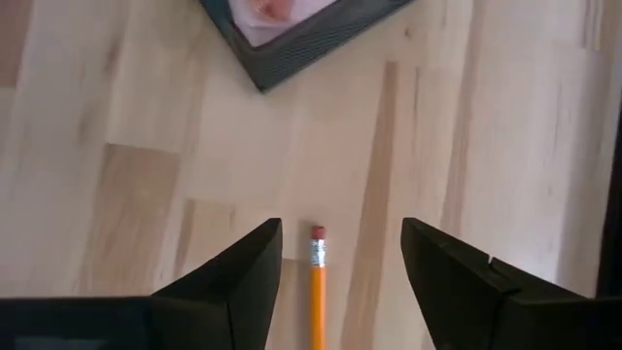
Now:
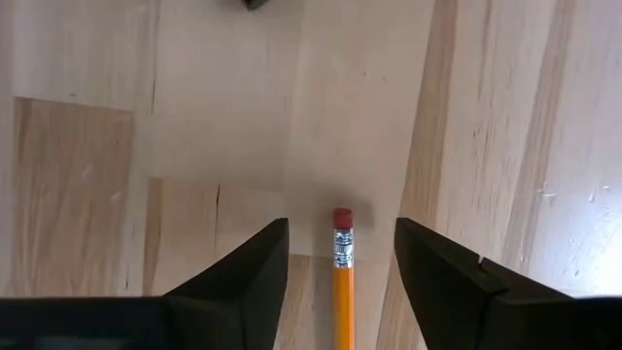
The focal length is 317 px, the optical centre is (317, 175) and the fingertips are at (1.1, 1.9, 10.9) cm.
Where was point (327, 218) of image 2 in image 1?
[306, 232]
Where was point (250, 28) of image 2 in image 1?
[262, 105]
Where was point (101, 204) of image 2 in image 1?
[150, 218]
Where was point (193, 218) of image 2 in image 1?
[214, 229]
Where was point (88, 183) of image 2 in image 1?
[143, 202]
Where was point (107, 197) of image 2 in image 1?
[155, 213]
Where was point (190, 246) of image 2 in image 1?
[209, 250]
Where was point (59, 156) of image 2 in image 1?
[127, 182]
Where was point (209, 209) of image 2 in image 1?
[225, 224]
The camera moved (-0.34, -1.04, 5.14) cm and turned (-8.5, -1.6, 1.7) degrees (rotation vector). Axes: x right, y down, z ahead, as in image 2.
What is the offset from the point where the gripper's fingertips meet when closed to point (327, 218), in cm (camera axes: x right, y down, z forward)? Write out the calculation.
Match in image 1: (306, 232)
Lens distortion: small
With the camera's turn undone = (306, 232) rotated by (8.5, 1.6, -1.7) degrees = (316, 185)
Disparity in y = 185 - 218 = -33 px
Pixels from centre = 185 - 175 = 10 px
Depth = (focal length × move down - pixels from centre × move ahead) / disparity = (317 × (-1.04) - 10 × 5.14) / (-33) = (-329.68 - 51.4) / (-33) = -381.08 / (-33) = 11.5 cm
Right of the camera = (x - centre x) × depth / focal length = (327 - 317) × 11.5 / 317 = 0.4 cm
Down from the camera = (y - centre y) × depth / focal length = (218 - 175) × 11.5 / 317 = 1.6 cm
Offset = (right, down, depth) - fingertips = (0.4, 1.6, 11.5) - (1.1, 1.9, 10.9) = (-0.7, -0.3, 0.6) cm
Between the fingers? maybe
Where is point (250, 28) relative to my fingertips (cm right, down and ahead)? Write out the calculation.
Match in image 1: (262, 105)
Lens distortion: small
With the camera's turn undone = (262, 105) rotated by (8.5, 1.6, -1.7) degrees = (266, 56)
Disparity in y = 56 - 28 = 28 px
Pixels from centre = 56 - 175 = -119 px
Depth = (focal length × move down - pixels from centre × move ahead) / disparity = (317 × (-1.04) - (-119) × 5.14) / 28 = (-329.68 - (-611.66)) / 28 = 281.98 / 28 = 10.1 cm
Right of the camera = (x - centre x) × depth / focal length = (250 - 317) × 10.1 / 317 = -2.1 cm
Down from the camera = (y - centre y) × depth / focal length = (28 - 175) × 10.1 / 317 = -4.7 cm
Offset = (right, down, depth) - fingertips = (-2.1, -4.7, 10.1) - (1.1, 1.9, 10.9) = (-3.2, -6.6, -0.8) cm
Between the fingers? no
